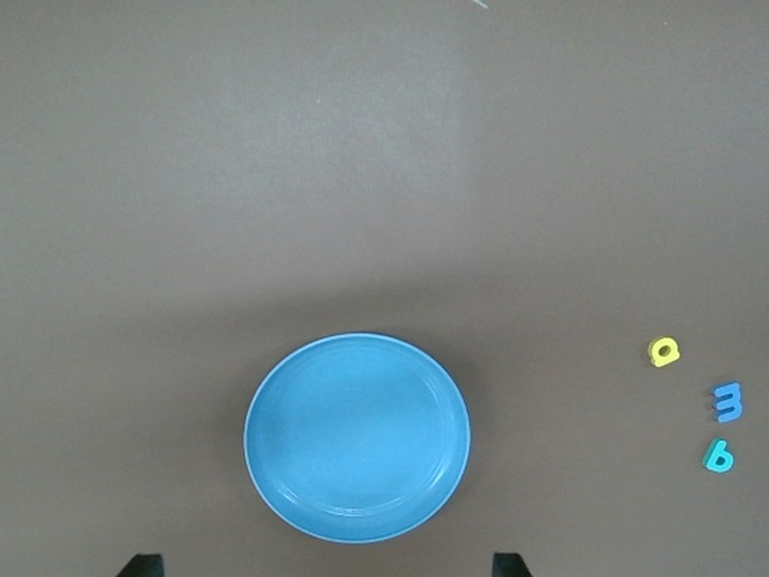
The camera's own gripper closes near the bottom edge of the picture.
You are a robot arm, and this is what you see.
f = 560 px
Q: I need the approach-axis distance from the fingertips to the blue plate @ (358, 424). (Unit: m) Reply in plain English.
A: In the pointing direction, the distance still to close between the jaws and the blue plate @ (358, 424) is 0.345 meters.
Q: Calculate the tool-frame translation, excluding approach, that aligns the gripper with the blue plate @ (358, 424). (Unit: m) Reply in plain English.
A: The alignment correction needed for the blue plate @ (358, 424) in the gripper's own frame is 0.004 meters to the right and 0.031 meters down.
